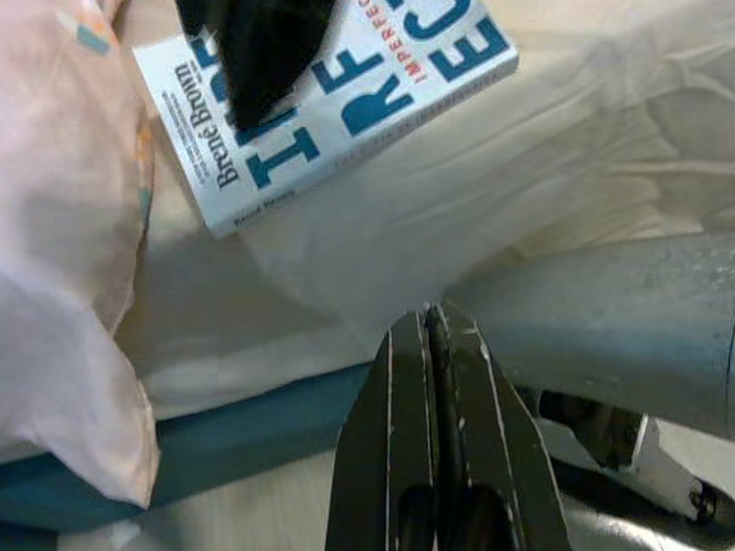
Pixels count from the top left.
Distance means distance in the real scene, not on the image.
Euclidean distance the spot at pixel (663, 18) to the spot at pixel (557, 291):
0.179 m
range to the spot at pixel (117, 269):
0.273 m
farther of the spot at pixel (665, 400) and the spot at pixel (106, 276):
The spot at pixel (106, 276)
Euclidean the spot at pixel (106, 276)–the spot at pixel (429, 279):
0.199 m
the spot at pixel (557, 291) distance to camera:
0.263 m
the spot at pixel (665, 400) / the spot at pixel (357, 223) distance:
0.187 m
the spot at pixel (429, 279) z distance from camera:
0.364 m
